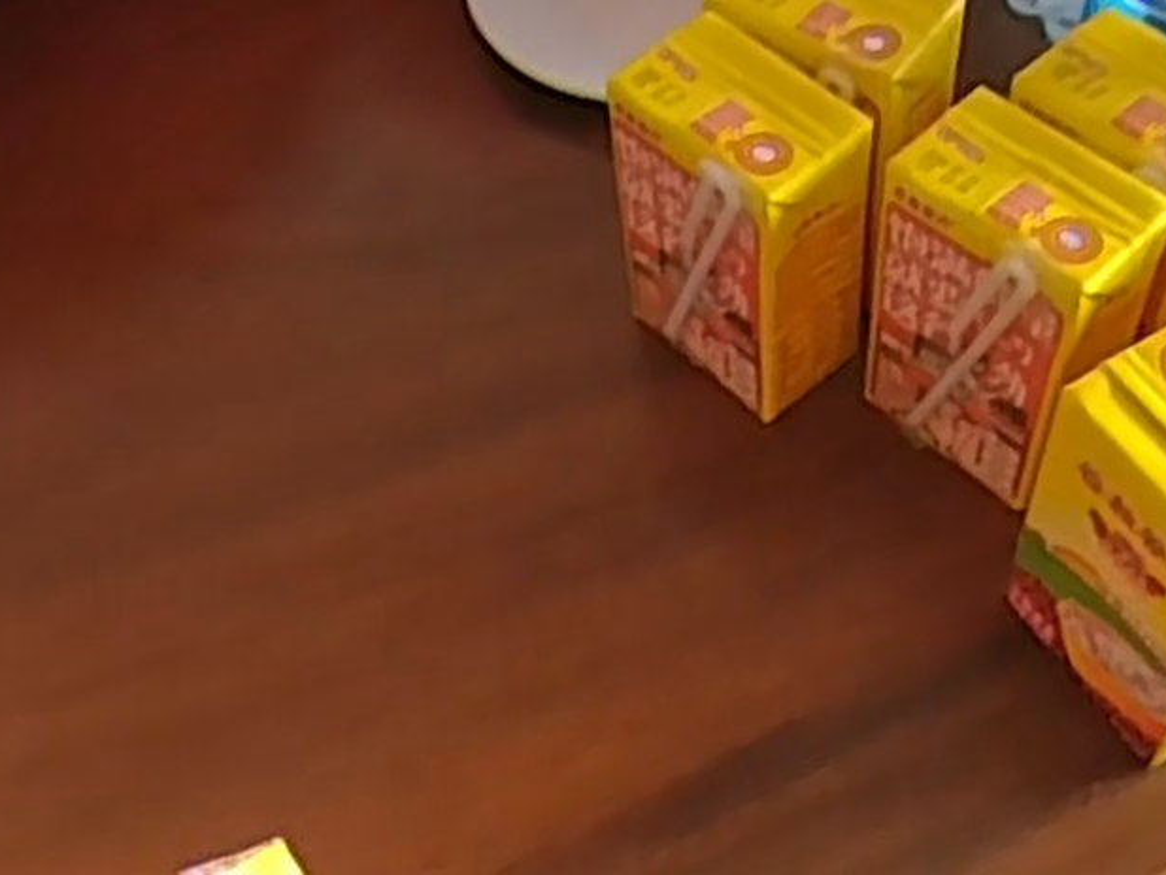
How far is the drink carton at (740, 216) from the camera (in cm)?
43.7
